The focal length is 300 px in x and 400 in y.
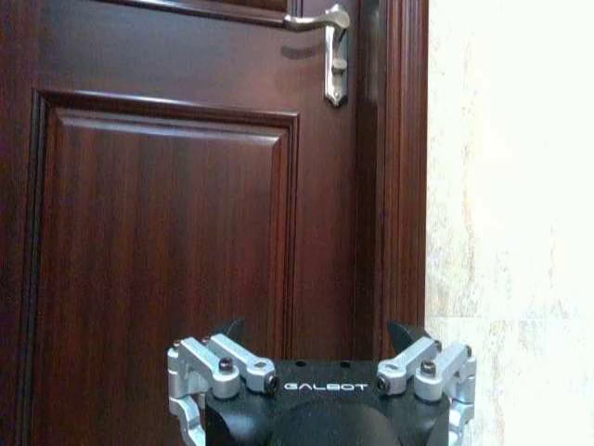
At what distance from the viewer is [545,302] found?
52.8 cm

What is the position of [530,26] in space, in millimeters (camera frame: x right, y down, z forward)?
(408, -267, 540)

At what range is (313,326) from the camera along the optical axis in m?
0.577

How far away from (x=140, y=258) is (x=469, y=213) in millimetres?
569

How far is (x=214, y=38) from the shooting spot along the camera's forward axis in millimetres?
554

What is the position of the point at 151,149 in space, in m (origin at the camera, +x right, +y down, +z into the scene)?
(-0.264, -0.103, 0.535)

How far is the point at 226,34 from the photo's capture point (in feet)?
1.830

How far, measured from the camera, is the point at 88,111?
1.703 ft

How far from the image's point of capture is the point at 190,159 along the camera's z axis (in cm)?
54.5

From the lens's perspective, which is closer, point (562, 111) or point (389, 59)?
point (389, 59)

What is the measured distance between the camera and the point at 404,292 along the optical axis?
1.569ft

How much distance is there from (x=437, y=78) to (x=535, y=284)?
1.044 ft

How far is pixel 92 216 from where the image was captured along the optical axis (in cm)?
51.7

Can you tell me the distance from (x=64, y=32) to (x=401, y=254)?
62.7 centimetres

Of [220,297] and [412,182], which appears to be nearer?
[412,182]

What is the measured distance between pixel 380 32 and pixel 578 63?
36.9cm

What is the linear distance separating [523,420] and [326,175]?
467 millimetres

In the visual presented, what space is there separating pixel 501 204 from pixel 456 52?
0.211 m

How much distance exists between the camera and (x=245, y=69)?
1.842 ft

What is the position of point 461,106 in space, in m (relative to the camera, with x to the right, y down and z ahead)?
(0.274, -0.154, 0.518)

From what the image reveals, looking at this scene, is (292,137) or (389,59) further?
(292,137)
